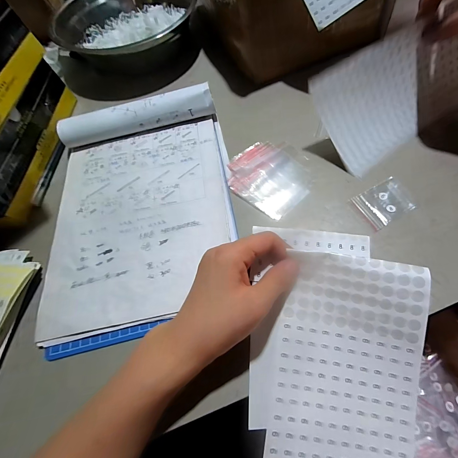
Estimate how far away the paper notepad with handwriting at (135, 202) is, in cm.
30.7
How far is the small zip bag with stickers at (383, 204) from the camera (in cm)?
30.7
